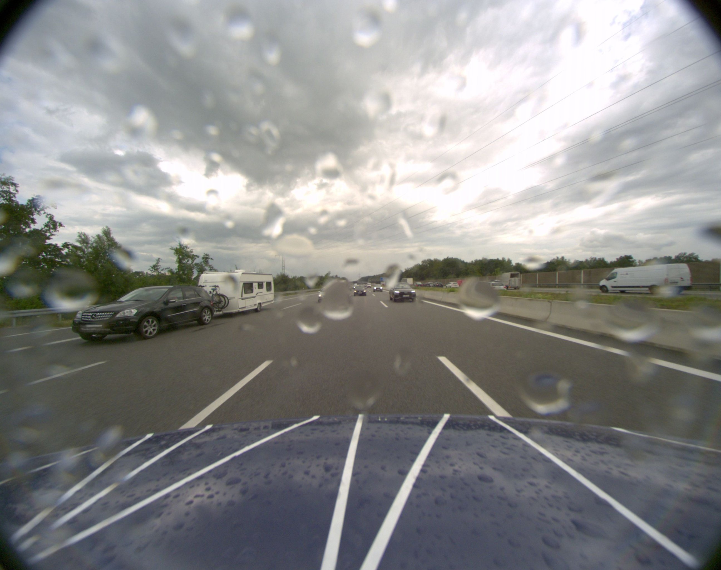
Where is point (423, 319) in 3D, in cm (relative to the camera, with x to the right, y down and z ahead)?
(275, 143, 1128)

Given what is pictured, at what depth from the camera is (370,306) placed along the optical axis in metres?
18.6

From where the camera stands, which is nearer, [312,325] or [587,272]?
[312,325]

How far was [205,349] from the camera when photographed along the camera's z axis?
6.98 meters

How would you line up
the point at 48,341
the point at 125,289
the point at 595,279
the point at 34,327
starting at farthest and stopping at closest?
1. the point at 595,279
2. the point at 125,289
3. the point at 34,327
4. the point at 48,341

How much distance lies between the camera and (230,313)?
13.5 metres

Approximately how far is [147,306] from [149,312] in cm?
51

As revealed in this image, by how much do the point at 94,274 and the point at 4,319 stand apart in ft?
22.5

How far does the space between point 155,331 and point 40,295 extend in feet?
52.8

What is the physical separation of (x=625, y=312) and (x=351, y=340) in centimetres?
732

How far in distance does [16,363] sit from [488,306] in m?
16.6

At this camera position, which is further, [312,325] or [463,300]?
[463,300]

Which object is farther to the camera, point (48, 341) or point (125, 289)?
point (125, 289)

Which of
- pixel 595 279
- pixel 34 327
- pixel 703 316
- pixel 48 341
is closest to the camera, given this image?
pixel 703 316

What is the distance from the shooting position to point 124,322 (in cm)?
764

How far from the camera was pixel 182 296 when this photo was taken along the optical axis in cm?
1001

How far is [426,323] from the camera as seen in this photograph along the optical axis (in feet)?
33.8

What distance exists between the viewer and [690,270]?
19441 mm

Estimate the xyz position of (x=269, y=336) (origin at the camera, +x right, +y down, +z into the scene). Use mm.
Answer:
(-3105, 1641, 8544)

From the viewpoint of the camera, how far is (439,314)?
13.2 m

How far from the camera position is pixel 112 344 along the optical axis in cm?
800

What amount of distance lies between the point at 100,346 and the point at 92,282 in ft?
57.0

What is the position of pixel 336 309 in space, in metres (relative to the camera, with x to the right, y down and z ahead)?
(-1.74, 1.46, 17.51)
